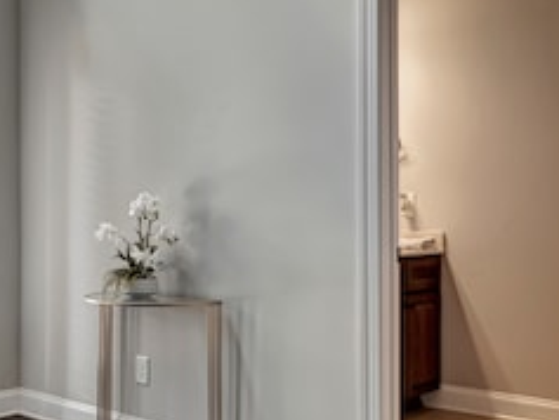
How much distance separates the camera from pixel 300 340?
340 cm

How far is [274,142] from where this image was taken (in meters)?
3.48

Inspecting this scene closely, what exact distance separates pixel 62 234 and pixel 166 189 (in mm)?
849

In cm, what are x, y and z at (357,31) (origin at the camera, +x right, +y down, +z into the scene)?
(28, -67, 320)

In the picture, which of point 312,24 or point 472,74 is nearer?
point 312,24

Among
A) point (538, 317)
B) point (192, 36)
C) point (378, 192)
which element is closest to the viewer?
point (378, 192)

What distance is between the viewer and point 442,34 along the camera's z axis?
5053 millimetres

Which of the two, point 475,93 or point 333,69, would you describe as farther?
point 475,93

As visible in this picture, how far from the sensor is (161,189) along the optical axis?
3.90 metres

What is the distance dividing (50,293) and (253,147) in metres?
1.64

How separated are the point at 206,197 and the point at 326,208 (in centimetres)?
65

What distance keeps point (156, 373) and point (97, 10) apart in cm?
187

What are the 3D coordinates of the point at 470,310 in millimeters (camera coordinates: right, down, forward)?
(1084, 580, 4966)

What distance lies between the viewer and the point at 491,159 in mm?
4876

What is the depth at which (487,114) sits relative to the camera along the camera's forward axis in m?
4.89

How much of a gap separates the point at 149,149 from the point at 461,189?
6.47 feet

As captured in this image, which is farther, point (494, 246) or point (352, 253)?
point (494, 246)

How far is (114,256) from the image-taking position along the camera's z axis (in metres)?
4.11

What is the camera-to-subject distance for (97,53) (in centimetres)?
420

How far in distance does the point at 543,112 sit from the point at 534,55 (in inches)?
12.5

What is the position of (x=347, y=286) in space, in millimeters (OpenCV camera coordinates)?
(255, 296, 3259)

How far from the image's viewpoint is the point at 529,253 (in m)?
4.76

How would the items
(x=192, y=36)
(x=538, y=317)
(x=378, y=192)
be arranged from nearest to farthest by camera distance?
(x=378, y=192) < (x=192, y=36) < (x=538, y=317)
